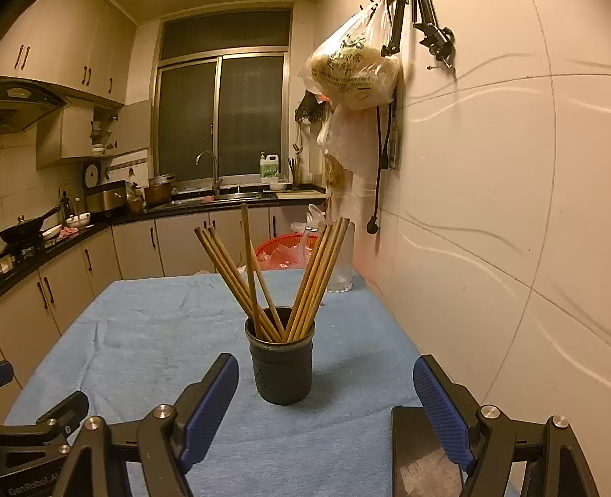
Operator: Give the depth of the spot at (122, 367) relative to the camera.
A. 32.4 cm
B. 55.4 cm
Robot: A
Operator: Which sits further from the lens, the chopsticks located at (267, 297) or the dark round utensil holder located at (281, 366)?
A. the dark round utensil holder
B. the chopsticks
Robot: B
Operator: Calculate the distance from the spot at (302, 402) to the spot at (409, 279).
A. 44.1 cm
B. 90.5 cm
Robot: A
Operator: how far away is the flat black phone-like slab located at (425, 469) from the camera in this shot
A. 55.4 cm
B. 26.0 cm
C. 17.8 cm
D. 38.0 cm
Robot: C
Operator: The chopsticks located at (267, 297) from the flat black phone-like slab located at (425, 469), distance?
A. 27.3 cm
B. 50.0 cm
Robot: A
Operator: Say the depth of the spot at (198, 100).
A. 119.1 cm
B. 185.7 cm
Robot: B
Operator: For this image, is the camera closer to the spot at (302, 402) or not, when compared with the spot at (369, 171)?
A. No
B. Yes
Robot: B
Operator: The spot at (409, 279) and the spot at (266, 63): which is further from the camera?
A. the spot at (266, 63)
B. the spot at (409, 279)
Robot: A
